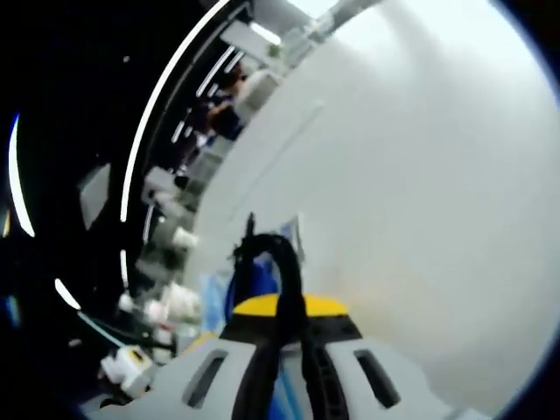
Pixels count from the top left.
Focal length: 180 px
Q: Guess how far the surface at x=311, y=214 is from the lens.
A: 7.0 in
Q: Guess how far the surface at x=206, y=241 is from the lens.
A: 19.2 in
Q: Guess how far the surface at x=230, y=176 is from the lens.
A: 22.1 in
